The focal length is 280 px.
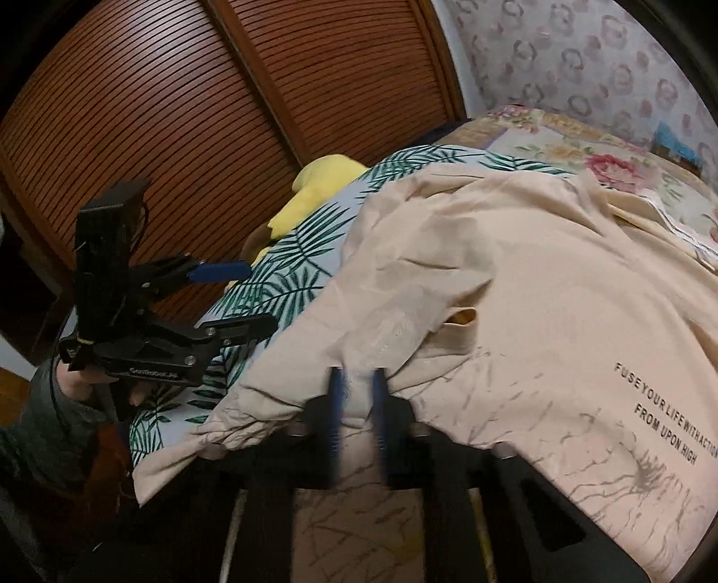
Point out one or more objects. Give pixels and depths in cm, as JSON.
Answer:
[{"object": "beige T-shirt", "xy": [539, 292], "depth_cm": 14.0}]

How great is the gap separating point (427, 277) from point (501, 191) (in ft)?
0.349

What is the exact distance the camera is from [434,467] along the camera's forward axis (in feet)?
0.216

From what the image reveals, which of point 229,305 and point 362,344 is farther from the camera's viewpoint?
point 229,305

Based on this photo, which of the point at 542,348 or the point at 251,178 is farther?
the point at 251,178

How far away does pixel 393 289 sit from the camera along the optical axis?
0.169m

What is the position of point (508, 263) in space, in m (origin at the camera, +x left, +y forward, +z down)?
(-0.093, 0.160, -0.027)

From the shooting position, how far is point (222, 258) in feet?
2.319

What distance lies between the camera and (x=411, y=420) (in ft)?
0.307

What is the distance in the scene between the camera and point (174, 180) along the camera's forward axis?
20.68 inches

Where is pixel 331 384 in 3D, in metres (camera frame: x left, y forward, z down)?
(0.012, 0.113, 0.032)

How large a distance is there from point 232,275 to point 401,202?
17.0 cm

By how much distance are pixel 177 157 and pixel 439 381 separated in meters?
0.732

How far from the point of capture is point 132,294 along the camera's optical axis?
0.159 metres

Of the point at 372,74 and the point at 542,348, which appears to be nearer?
the point at 542,348

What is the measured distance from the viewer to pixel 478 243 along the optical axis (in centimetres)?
16.9

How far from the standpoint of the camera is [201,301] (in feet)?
2.194

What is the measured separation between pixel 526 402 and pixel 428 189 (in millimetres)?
190
